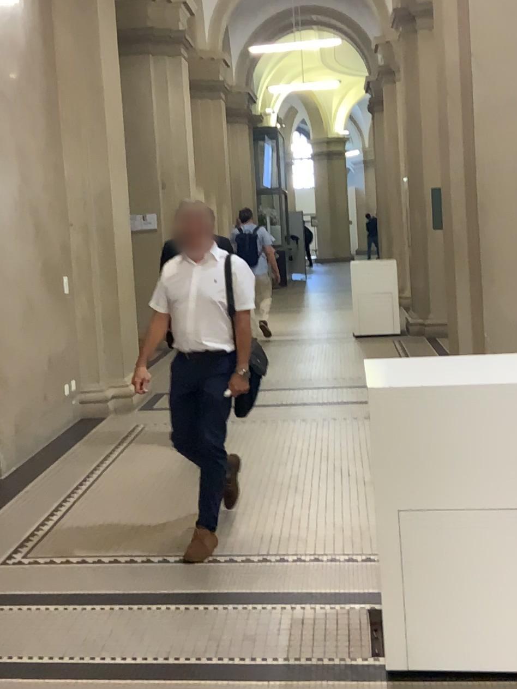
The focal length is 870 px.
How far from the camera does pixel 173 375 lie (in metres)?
4.46

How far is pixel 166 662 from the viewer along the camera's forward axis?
10.7 feet

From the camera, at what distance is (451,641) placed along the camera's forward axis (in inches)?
120

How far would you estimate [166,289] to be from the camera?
4.40 metres

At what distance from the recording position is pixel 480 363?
327 cm

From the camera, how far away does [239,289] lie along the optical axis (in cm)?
432

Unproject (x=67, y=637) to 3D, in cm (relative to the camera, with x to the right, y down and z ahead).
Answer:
(-74, 114, 349)

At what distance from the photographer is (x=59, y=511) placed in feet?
16.4

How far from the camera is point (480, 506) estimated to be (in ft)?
9.77

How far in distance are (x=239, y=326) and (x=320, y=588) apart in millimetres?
1285

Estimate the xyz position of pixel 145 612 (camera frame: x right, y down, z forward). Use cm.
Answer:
(-47, 110, 368)

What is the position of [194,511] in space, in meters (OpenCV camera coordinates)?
(-0.35, 0.89, 4.77)

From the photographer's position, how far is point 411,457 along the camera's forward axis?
9.76 feet
